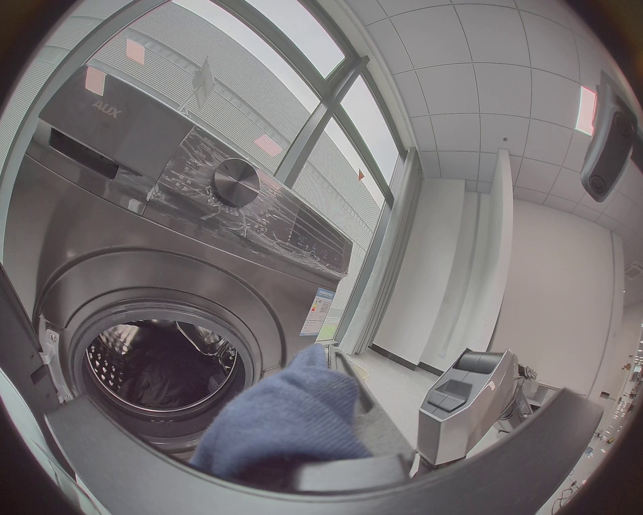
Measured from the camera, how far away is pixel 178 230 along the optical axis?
0.156 meters

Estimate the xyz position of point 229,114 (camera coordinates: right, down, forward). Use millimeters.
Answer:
(-501, -776, 712)

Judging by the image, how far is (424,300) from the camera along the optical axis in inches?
82.12

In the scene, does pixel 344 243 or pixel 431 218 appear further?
pixel 431 218

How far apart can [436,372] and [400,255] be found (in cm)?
173.4

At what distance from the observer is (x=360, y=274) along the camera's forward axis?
205.2cm

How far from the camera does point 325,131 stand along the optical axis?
46.51 inches

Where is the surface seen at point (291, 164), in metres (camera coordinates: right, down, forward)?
(-0.178, -0.549, 0.954)

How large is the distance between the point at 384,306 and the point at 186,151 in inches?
94.28

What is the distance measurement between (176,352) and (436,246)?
2.768 meters

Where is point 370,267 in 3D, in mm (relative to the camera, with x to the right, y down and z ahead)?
(583, 129, 2009)

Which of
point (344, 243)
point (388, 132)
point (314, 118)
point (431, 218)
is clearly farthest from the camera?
point (431, 218)

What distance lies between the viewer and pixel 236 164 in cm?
17.9

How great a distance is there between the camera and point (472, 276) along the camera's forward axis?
77.49 inches

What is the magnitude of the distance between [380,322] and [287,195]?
2404mm

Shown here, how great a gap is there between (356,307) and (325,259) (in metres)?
1.775

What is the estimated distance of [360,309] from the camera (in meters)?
1.882

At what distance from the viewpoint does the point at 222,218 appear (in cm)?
18.5

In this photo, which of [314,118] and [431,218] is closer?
[314,118]

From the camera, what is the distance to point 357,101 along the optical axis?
1.273 meters

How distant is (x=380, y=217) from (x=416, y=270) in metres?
0.908

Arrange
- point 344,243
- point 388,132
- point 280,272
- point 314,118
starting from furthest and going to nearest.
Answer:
point 388,132, point 314,118, point 344,243, point 280,272

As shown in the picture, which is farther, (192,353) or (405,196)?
(405,196)
